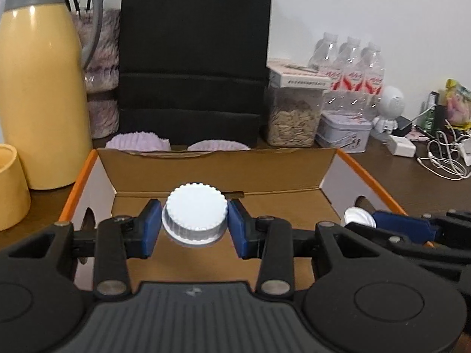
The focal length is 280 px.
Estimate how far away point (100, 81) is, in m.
0.456
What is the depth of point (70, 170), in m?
0.364
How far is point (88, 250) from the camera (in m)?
0.095
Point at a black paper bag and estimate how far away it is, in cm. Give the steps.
Position in the image: (194, 50)
Edge pixels: (118, 50), (267, 56)
Span in the image = sqrt((267 - 118)**2 + (56 - 50)**2) = 149 px
Actual span ~ 25.1 cm
Distance = focal length * actual span / span in the image = 280 * 25.1 / 149 = 47.2 cm
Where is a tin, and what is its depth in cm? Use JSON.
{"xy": [346, 130], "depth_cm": 48.2}
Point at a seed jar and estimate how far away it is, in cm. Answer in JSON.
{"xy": [295, 110], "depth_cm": 48.2}
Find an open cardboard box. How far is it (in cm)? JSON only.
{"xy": [217, 170], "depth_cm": 35.0}
